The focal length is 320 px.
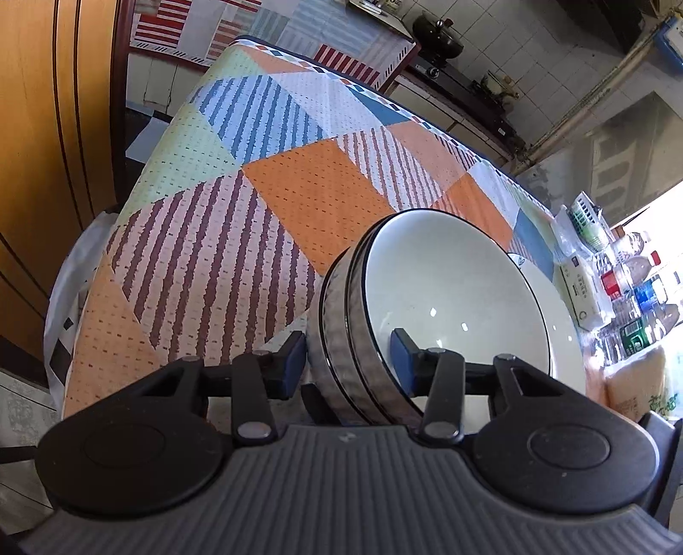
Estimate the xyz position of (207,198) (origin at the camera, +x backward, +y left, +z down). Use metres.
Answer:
(-0.210, 0.099, -0.047)

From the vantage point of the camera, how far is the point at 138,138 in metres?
1.05

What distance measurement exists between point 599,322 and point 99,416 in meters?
0.68

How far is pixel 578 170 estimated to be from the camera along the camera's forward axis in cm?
94.9

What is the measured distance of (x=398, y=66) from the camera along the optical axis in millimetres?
1040

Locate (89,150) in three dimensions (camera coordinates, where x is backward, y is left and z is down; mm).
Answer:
(-303, 344, -153)

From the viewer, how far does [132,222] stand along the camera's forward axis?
172mm

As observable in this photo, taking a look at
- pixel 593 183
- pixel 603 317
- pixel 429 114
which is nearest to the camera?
pixel 603 317

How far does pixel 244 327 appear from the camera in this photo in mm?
181

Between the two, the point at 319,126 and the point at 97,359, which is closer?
the point at 97,359

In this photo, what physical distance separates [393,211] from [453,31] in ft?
4.84

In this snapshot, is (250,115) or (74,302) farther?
(74,302)

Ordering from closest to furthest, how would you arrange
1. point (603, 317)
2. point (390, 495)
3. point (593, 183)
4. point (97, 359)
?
point (390, 495), point (97, 359), point (603, 317), point (593, 183)

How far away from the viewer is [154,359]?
0.14m

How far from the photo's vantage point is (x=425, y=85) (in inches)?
45.28

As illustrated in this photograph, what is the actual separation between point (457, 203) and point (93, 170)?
517 mm

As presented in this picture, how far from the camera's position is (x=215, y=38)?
0.88 m

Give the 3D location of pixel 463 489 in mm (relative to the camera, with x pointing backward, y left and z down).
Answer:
(-43, -21, 40)

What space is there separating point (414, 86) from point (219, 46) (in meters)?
0.77

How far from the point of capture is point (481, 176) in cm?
51.8

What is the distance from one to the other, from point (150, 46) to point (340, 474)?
4.565 feet

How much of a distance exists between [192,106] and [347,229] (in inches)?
7.42

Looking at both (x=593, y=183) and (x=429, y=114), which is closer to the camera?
(x=593, y=183)
